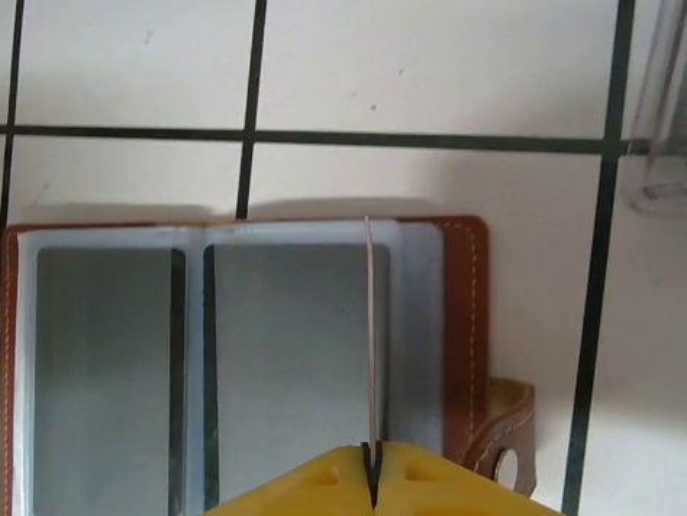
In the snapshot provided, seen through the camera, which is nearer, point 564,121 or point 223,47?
point 564,121

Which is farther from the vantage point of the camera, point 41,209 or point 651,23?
point 41,209

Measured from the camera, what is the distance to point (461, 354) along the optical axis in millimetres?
140

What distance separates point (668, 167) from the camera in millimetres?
129

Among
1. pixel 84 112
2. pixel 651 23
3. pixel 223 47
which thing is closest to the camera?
pixel 651 23

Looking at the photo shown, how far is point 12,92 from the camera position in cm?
20.9

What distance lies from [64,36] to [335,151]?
111mm

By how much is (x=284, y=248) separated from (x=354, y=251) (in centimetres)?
1.9

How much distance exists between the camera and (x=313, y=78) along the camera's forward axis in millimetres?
164

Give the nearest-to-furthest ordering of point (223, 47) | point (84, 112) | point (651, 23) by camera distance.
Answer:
point (651, 23), point (223, 47), point (84, 112)

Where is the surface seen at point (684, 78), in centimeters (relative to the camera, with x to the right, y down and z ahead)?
(7.8, -4.1, 12.8)

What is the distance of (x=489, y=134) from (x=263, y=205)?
0.221ft

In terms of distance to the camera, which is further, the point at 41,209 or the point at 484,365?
the point at 41,209

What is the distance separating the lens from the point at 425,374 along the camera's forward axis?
14.0cm

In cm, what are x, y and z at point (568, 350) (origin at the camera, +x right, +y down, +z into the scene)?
(5.5, 2.2, 13.7)

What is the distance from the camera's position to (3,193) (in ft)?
0.69

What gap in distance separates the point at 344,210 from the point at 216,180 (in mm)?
43

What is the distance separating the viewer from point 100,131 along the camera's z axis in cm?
19.3

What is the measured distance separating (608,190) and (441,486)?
91 millimetres

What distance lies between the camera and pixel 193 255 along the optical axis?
163 mm

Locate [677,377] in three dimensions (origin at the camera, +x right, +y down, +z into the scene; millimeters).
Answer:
(77, 28, 128)

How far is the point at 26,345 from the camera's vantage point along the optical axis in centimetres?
18.4

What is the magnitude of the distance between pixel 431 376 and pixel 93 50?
0.15 metres
